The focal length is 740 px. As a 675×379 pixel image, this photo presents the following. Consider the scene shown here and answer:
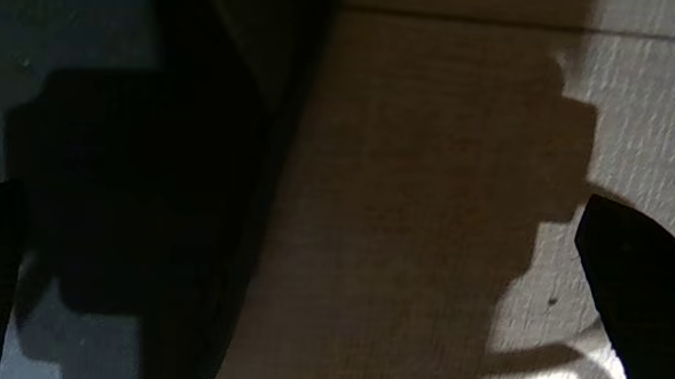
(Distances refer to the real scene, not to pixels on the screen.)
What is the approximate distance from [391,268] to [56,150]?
84mm

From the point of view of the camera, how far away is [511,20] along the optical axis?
16.6cm

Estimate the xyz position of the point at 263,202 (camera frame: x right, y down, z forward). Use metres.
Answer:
(-0.018, 0.003, 0.171)

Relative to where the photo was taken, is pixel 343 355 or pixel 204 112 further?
pixel 343 355

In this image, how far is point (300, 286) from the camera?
18.3 centimetres

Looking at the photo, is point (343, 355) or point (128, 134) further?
point (343, 355)

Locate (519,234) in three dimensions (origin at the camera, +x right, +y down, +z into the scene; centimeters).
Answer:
(4.3, 1.1, 18.2)

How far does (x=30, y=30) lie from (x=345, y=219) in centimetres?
8.2

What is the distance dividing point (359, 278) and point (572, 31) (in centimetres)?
7.4

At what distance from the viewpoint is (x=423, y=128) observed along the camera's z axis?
0.566 feet

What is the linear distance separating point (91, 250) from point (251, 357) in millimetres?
52

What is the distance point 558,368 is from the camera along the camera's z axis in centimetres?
19.6

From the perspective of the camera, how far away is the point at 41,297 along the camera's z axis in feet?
0.544

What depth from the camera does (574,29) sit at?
0.168m

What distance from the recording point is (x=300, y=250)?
0.590 feet

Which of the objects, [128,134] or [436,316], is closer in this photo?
[128,134]

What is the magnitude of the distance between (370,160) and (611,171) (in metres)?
0.056

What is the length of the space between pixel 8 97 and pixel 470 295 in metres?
0.119

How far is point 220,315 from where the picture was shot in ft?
0.571

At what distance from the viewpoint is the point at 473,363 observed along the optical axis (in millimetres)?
194

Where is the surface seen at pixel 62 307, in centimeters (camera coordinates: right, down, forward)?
(-6.5, 2.8, 16.7)
